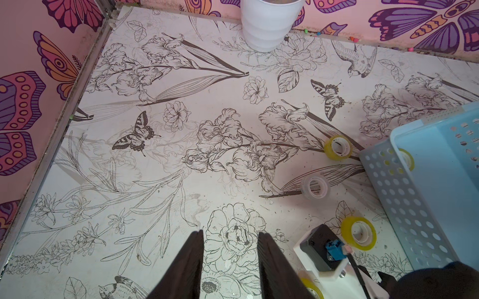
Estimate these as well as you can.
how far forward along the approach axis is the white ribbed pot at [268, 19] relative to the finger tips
around 307 mm
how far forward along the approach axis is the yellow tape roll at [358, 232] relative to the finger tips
around 139 mm
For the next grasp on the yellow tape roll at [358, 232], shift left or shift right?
right
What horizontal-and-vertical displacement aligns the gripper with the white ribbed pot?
67 mm right, 143 mm up
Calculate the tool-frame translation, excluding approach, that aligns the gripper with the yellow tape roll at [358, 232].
225 mm right, 174 mm down
